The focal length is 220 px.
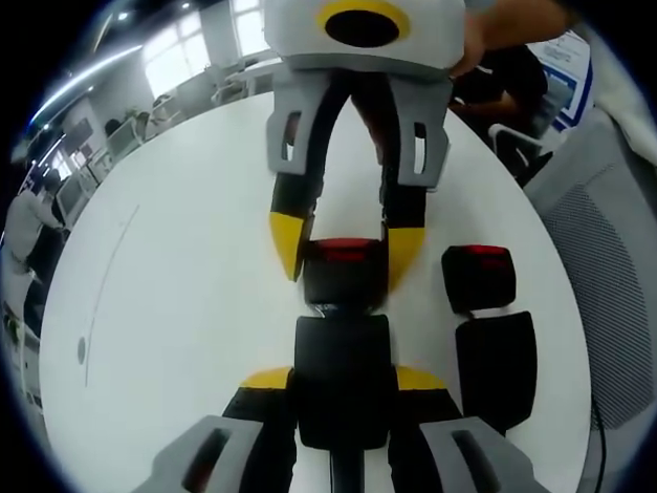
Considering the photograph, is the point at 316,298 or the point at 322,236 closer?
the point at 316,298

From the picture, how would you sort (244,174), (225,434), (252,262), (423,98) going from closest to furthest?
(225,434) < (423,98) < (252,262) < (244,174)

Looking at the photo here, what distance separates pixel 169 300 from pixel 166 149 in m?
0.446

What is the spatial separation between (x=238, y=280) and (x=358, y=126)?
27.7 centimetres

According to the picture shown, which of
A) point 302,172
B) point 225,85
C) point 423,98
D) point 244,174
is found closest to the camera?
point 423,98

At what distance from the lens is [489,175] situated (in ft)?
0.741

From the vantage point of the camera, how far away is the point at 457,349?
0.398 feet

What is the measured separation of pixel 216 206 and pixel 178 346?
156 millimetres

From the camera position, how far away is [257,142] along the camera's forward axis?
0.307 metres

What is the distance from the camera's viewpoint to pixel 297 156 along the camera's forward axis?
11.2 cm

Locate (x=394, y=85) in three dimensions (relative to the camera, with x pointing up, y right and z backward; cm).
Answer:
(8.0, 3.1, -8.5)

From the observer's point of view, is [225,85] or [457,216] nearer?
[457,216]

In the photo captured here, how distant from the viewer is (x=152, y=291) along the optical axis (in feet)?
0.575

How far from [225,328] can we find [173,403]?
0.285 ft

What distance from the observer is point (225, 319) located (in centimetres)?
15.4

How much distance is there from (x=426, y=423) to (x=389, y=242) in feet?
0.308

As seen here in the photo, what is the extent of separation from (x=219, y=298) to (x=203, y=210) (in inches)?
4.77

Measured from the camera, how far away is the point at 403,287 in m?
0.156

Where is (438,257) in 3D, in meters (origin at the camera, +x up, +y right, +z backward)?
(-0.008, 0.090, -0.167)

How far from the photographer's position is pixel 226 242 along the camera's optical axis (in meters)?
0.197

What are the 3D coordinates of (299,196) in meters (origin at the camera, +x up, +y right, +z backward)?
(0.028, -0.016, -0.122)

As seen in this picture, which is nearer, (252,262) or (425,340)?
(425,340)

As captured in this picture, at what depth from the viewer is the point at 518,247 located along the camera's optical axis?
0.538 ft
